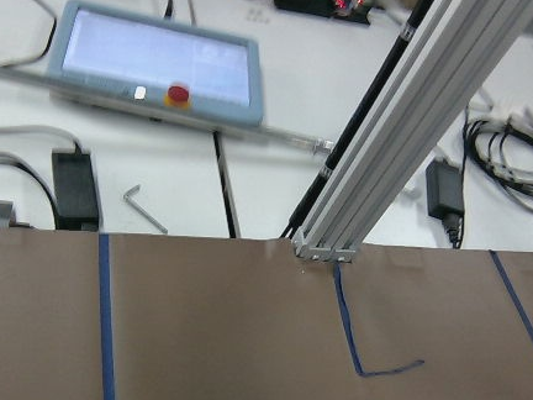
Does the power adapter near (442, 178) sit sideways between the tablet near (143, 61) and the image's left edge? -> no
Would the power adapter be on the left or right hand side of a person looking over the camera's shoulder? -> right
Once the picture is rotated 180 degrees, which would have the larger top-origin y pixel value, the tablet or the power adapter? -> the tablet
